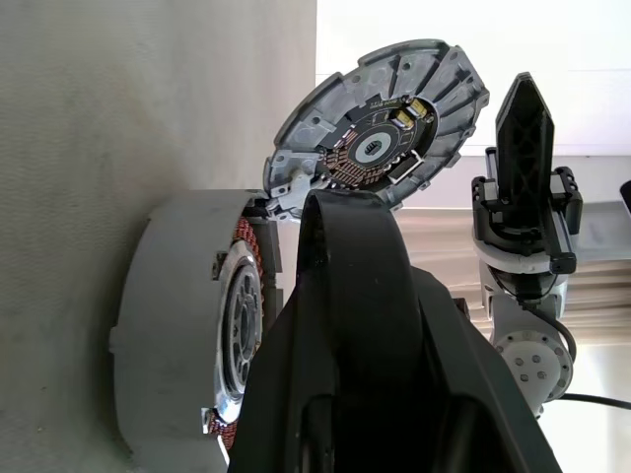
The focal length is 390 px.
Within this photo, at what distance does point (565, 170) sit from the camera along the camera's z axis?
0.792ft

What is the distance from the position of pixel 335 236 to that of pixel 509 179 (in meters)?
0.193

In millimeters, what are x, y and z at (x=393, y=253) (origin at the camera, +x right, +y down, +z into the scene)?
(14, 3, 69)

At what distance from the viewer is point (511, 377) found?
0.191 ft

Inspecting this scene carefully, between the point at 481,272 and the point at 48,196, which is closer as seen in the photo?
the point at 48,196

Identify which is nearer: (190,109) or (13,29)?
(13,29)

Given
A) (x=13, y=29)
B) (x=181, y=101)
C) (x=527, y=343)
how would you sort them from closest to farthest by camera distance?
(x=13, y=29) < (x=181, y=101) < (x=527, y=343)

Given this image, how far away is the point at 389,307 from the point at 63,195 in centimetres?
7.2

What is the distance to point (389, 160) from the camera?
0.544 feet

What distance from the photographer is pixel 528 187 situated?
222 mm

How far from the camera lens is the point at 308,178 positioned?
0.500ft

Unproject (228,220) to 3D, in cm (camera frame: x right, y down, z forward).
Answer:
(-2.5, -0.6, 11.2)

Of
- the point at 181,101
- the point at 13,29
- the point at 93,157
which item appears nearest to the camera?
the point at 13,29

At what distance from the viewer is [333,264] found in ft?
0.219

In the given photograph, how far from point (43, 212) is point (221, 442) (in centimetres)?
7.1

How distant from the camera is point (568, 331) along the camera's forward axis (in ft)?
0.914

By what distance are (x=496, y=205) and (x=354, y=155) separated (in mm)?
131

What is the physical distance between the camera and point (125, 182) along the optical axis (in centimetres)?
10.7

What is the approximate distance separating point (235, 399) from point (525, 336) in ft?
0.772

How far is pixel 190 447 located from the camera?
10.0cm

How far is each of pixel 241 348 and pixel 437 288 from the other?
7.6 cm

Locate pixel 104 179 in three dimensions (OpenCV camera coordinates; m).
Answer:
(-0.053, -0.015, 0.097)

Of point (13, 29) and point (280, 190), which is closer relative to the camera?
point (13, 29)
